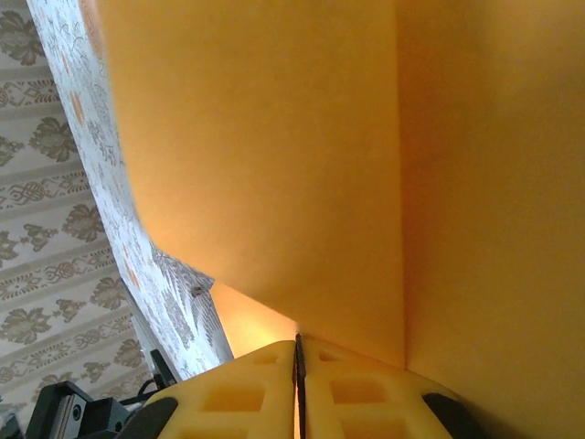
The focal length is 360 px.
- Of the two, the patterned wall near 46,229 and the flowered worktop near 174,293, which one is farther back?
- Ranking the patterned wall near 46,229 and the flowered worktop near 174,293 by depth, the farther comes out as the patterned wall.
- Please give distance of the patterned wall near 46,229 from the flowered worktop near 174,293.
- A straight line from the patterned wall near 46,229 to the flowered worktop near 174,293 would be 0.452 m long.
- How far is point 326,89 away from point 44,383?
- The distance of point 326,89 from point 44,383 is about 0.785 m.
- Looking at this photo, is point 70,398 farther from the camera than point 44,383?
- Nope
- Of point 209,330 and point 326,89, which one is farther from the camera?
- Seen from the camera, of point 326,89 and point 209,330 the further one is point 209,330.
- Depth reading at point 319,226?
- The range from the camera to point 319,226 is 0.076 m.
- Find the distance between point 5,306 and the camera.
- Measured from the camera, point 5,306 is 0.564 m away.
